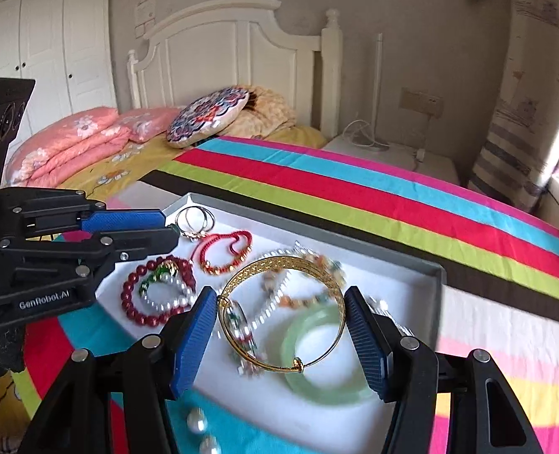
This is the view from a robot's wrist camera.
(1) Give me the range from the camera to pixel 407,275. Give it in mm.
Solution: 214 mm
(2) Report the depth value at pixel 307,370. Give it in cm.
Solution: 16.2 cm
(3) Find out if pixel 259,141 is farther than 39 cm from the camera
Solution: yes
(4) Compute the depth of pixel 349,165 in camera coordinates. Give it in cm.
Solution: 43.4 cm
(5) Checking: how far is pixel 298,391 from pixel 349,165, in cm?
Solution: 37.8 cm
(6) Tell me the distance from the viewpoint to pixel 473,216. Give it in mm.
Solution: 308 mm
